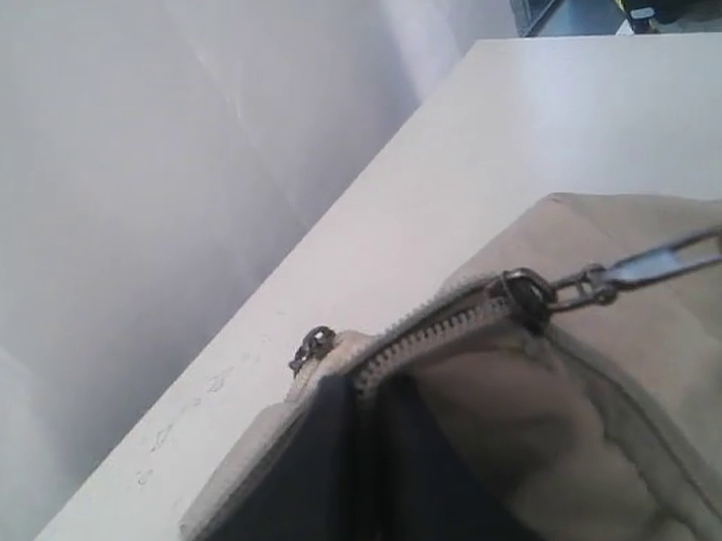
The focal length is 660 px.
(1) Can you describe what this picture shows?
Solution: A beige fabric item with a partly open zipper lies on a white surface beside a pale, sheet-like backdrop.
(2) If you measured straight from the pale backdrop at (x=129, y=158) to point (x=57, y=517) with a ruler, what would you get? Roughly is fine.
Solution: about 23 cm
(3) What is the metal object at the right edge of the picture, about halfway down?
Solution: A zipper pull
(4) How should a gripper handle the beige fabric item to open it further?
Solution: Hold the fabric steady, grip the metal pull tab and draw it gently along the line of the teeth.
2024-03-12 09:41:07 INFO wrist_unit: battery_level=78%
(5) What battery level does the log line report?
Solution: 78%
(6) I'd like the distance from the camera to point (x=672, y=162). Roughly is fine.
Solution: about 47 cm
